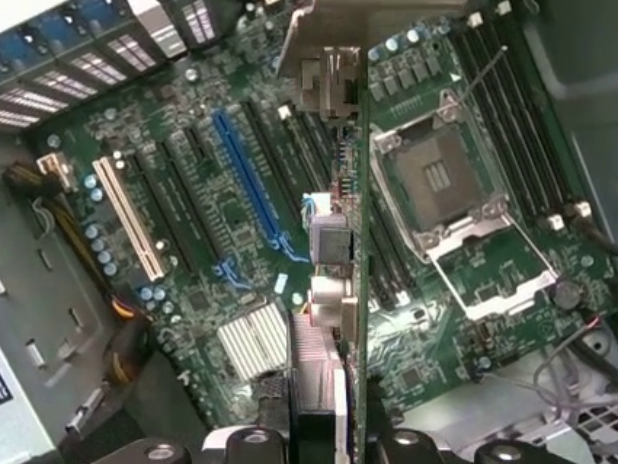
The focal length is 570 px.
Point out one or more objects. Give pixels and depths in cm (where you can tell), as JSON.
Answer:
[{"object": "gpu", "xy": [335, 280]}, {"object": "processor socket", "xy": [448, 185], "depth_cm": 39.2}, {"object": "motherboard", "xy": [186, 207], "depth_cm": 37.3}, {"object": "blue slot latches", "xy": [53, 29], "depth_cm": 24.9}]

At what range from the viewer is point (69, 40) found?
0.259m

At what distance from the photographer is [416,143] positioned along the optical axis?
0.386m

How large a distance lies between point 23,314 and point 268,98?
0.656ft

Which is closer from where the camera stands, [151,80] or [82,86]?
[82,86]

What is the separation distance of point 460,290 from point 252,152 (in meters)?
0.172

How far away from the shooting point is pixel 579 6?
0.326m

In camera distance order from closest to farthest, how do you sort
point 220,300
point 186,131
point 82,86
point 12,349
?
point 12,349 → point 82,86 → point 186,131 → point 220,300

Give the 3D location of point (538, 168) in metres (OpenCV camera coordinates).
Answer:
(0.156, -0.044, 0.394)

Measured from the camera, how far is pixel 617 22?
0.300m

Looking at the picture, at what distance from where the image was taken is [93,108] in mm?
368

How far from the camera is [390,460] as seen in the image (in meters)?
0.103

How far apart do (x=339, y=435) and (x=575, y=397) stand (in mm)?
377

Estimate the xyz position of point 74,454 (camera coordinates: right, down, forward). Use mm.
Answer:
(-104, 99, 249)

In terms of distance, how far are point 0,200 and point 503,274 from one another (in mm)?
322

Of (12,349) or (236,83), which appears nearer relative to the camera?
(12,349)

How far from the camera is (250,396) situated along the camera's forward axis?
39.3 cm

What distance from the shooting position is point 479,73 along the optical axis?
0.385 m
